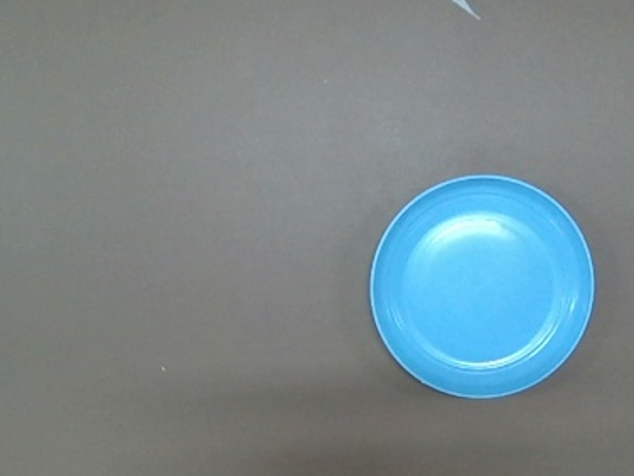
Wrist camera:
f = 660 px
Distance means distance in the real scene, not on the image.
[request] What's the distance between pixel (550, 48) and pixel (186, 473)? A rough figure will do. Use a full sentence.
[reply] Measured in 3D, the distance from pixel (550, 48) to pixel (186, 473) is 51 cm.
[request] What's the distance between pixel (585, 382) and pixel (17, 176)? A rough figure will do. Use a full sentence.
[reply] Measured in 3D, the distance from pixel (585, 382) to pixel (17, 176) is 56 cm.
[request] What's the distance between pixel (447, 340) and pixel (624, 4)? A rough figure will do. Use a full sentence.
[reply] Measured in 3D, the distance from pixel (447, 340) to pixel (624, 4) is 34 cm.
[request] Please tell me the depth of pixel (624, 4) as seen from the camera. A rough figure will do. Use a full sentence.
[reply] Looking through the camera, pixel (624, 4) is about 57 cm away.
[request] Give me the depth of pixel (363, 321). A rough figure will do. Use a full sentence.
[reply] The picture puts pixel (363, 321) at a depth of 60 cm.
